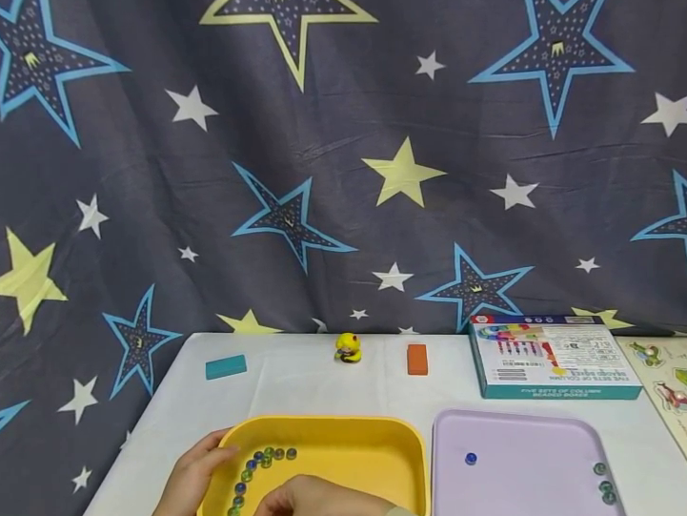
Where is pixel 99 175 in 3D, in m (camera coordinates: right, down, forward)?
(-0.306, -0.114, 0.597)

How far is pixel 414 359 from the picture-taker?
0.698 metres

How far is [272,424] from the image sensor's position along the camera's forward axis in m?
0.566

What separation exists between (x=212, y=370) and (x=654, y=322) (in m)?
0.728

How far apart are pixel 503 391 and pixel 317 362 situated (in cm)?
29.0

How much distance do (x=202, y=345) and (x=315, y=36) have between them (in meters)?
0.548

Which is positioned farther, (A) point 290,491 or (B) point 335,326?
(B) point 335,326

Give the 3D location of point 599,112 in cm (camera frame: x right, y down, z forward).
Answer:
(31.5, -19.8, 53.7)

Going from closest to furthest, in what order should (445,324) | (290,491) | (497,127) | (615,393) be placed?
(290,491) → (497,127) → (615,393) → (445,324)

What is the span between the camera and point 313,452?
0.571 m

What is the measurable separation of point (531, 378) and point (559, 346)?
0.281 feet

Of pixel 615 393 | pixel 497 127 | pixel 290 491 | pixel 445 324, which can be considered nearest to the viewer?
pixel 290 491

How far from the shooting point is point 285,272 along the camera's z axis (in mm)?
740

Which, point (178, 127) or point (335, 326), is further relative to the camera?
point (335, 326)

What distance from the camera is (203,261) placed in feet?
2.344

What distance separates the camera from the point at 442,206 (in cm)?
63.4

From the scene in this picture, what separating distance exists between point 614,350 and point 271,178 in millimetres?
576

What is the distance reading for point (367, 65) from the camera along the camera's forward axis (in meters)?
0.528

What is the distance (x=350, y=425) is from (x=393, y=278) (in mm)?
239

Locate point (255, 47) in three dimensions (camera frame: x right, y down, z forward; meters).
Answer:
(-0.092, -0.245, 0.494)

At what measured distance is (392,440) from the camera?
0.538m

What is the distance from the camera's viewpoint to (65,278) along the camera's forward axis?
519 millimetres

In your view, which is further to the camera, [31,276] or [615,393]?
[615,393]
